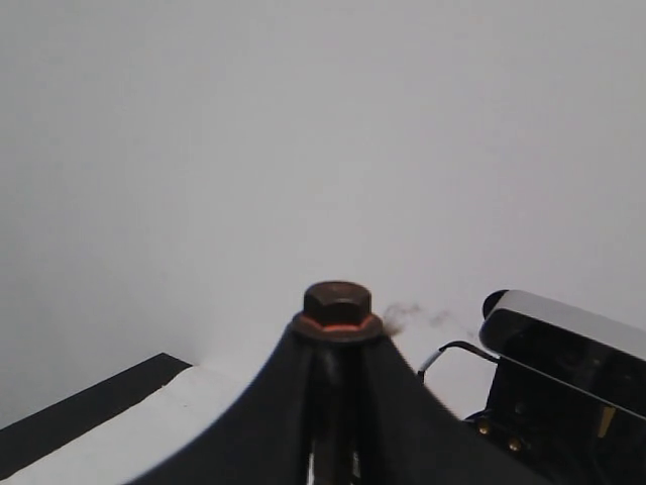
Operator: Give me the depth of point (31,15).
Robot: around 79.6 cm
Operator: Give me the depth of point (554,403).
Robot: around 20.7 cm
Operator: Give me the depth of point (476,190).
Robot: around 60.3 cm
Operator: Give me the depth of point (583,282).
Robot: around 58.2 cm
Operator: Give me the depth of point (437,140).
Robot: around 60.9 cm
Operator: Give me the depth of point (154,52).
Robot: around 73.2 cm
